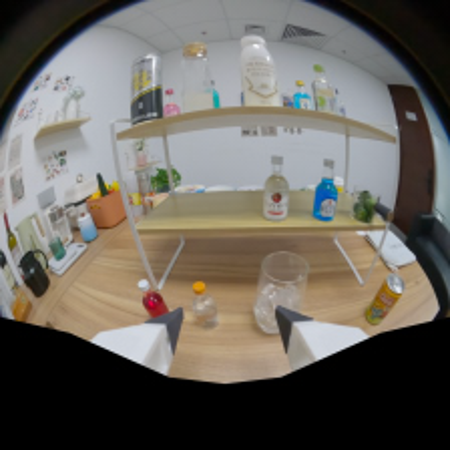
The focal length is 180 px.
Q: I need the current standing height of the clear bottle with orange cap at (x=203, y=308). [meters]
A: around 0.097 metres
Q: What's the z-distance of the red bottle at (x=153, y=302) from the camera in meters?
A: around 0.250 metres
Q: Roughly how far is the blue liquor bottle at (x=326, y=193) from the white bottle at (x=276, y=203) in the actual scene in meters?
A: around 0.083 metres
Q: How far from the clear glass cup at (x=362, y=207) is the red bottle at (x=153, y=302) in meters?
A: around 0.385 metres
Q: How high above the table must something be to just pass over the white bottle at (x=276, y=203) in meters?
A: around 0.250 metres
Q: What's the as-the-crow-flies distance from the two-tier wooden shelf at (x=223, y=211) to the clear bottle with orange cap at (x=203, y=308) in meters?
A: around 0.169 metres
